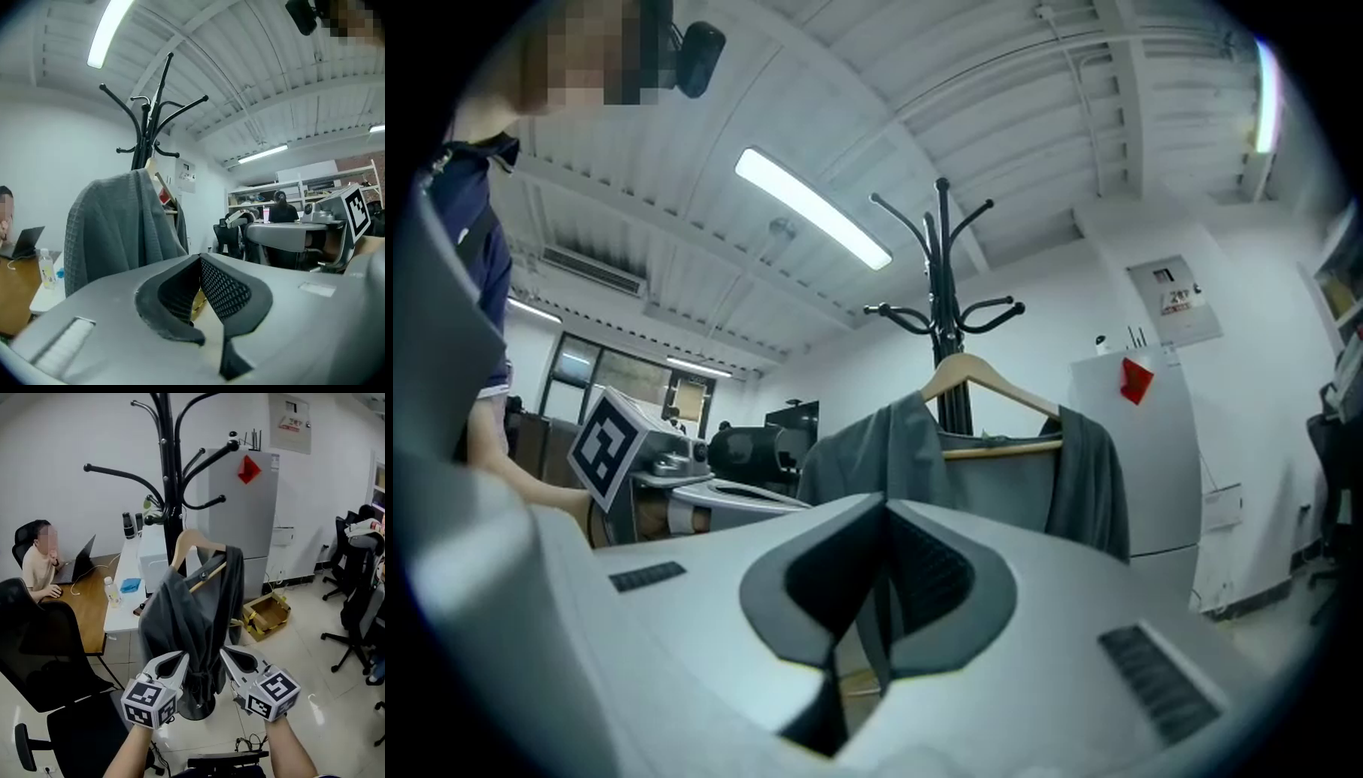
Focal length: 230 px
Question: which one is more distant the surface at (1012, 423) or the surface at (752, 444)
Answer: The surface at (1012, 423)

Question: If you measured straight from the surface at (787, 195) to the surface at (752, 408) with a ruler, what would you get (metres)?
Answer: 4.09 m

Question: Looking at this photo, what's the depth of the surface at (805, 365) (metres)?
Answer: 3.38 m

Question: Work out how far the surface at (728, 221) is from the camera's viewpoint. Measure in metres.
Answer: 1.45 m

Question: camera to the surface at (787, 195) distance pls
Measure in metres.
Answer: 1.00 m

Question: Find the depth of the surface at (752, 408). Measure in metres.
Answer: 4.22 m

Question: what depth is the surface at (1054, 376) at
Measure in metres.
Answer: 1.27 m

